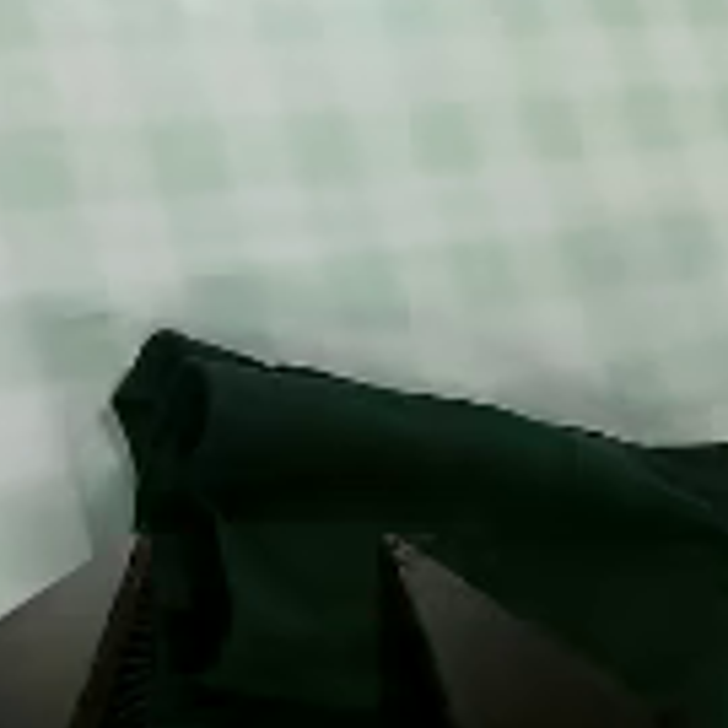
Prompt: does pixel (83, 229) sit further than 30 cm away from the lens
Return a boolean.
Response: True

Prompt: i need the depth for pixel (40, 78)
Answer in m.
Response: Roughly 0.580 m from the viewpoint.

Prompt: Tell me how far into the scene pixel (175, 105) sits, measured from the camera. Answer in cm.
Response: It's roughly 61.1 cm from the lens.

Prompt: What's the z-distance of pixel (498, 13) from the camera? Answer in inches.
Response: It's 29.0 in away.

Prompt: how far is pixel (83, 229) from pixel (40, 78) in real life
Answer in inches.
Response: It comes to 2.9 in.

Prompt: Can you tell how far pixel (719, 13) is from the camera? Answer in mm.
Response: About 837 mm.

